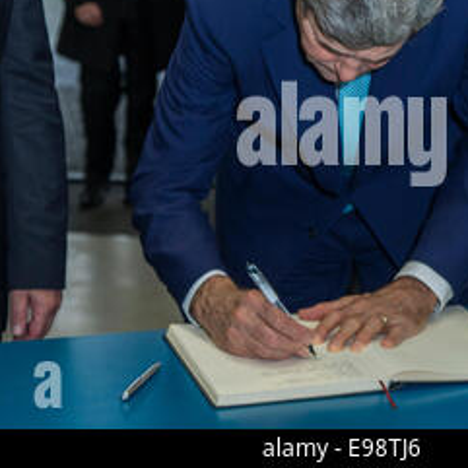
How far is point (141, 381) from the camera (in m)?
1.417
